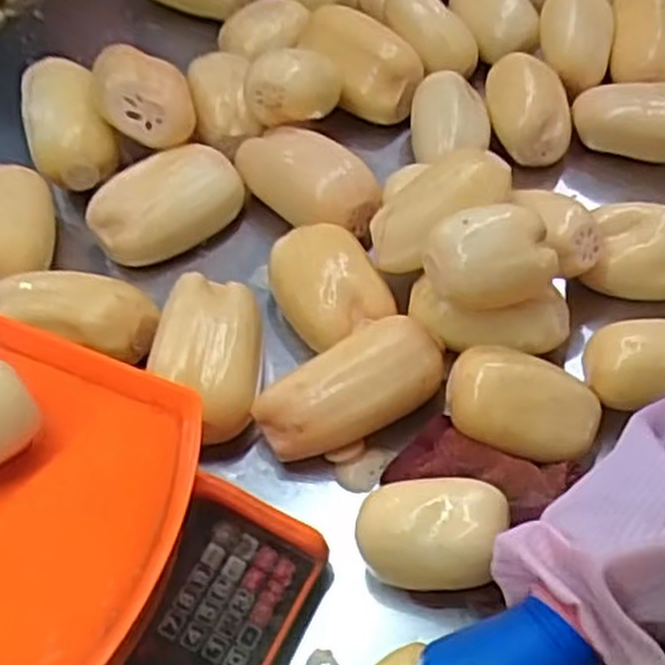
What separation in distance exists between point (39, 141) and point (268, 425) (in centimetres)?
33.7

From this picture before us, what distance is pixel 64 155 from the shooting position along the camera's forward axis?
76.8 centimetres

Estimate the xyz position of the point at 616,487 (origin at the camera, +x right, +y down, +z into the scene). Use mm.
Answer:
(152, 83, 408)

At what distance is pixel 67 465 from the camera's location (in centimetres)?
52.3

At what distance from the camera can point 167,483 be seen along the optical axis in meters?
0.514

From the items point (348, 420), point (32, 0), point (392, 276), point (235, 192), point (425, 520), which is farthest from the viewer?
point (32, 0)

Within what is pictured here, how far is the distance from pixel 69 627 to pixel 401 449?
0.891 ft

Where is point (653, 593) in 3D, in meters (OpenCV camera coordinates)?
(0.158, 0.129, 0.367)

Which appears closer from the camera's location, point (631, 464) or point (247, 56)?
point (631, 464)

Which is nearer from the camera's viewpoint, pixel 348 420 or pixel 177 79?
pixel 348 420

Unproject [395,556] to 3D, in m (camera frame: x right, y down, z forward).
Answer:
(0.043, 0.153, 0.535)

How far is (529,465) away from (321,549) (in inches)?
6.56

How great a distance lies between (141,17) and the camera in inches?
38.25

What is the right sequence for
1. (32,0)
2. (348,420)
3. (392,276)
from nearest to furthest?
1. (348,420)
2. (392,276)
3. (32,0)

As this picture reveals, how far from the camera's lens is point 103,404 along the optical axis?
548 mm

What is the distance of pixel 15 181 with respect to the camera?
29.48 inches

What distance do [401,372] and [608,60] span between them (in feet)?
1.356

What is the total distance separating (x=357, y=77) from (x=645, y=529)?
1.848 feet

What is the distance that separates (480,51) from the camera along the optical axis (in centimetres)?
84.2

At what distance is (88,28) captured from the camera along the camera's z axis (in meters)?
0.978

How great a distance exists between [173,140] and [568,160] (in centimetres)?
36.7

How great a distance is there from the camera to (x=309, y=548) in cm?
55.4

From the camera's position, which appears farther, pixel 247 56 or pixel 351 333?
pixel 247 56
